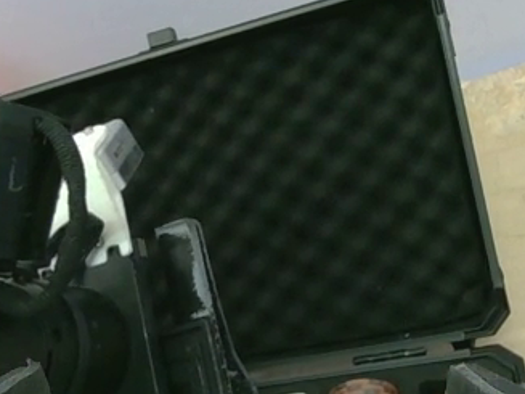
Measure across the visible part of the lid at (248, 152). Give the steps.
True size: about 20.6 cm
Edge pixels: (220, 30), (296, 358)
Apparent size = sqrt((296 - 220)^2 + (358 - 30)^2) = 337 px
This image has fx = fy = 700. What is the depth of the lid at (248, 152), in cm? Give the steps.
Depth = focal length * true size / apparent size = 700 * 20.6 / 337 = 42.8 cm
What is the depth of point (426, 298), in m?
0.42
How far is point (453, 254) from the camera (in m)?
0.41
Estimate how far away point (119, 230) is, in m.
0.33
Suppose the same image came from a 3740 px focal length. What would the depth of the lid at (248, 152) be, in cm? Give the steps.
Depth = focal length * true size / apparent size = 3740 * 20.6 / 337 = 228.6 cm
